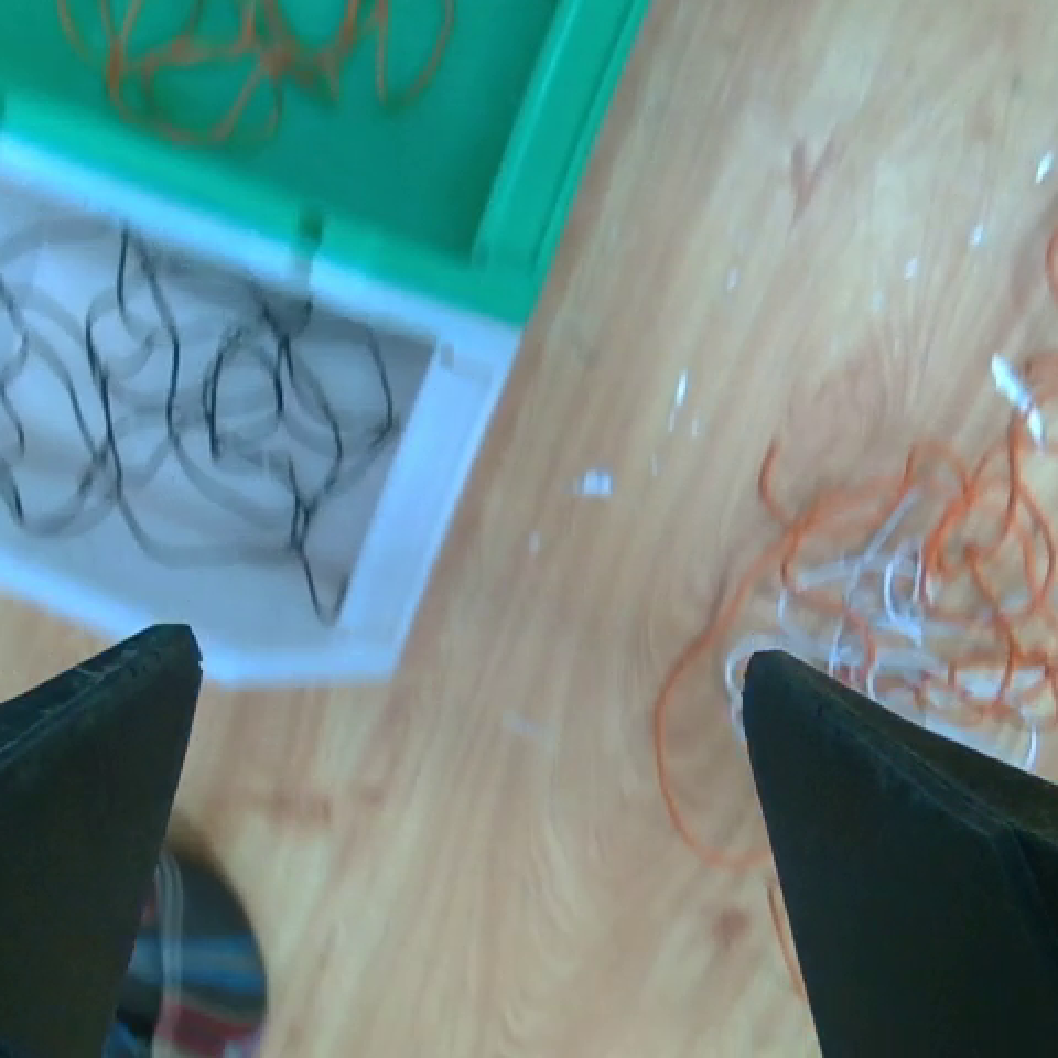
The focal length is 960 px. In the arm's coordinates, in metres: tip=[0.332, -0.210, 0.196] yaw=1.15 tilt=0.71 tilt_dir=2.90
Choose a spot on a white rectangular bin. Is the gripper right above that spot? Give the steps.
White rectangular bin: pixel (435, 508)
Where the gripper would land: (552, 502)
Offset right in the image ≈ -0.034 m
Offset up in the image ≈ 0.001 m
Image right, in the arm's axes = (cos(yaw), sin(yaw)) = (cos(1.15), sin(1.15)) = (0.408, 0.913)
Image up, in the arm's axes = (-sin(yaw), cos(yaw)) = (-0.913, 0.408)
Move = offset right × image right + offset up × image up = -0.034 × (0.408, 0.913) + 0.001 × (-0.913, 0.408) = (-0.015, -0.031) m
New position = tip + move = (0.332, -0.210) + (-0.015, -0.031) = (0.317, -0.241) m
Length of the move = √((-0.015)² + (-0.031)²) = 0.034 m
Lined up (within 0.02 m)? 0.034 ≥ 0.02, so no
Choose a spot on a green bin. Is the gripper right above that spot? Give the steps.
Green bin: pixel (556, 155)
Where the gripper would land: (552, 502)
Offset right in the image ≈ 0.001 m
Offset up in the image ≈ 0.105 m
Image right, in the arm's axes = (cos(yaw), sin(yaw)) = (cos(1.15), sin(1.15)) = (0.408, 0.913)
Image up, in the arm's axes = (-sin(yaw), cos(yaw)) = (-0.913, 0.408)
Move = offset right × image right + offset up × image up = 0.001 × (0.408, 0.913) + 0.105 × (-0.913, 0.408) = (-0.095, 0.044) m
New position = tip + move = (0.332, -0.210) + (-0.095, 0.044) = (0.237, -0.166) m
Length of the move = √((-0.095)² + 0.044²) = 0.105 m
Lined up (within 0.02 m)? 0.105 ≥ 0.02, so no
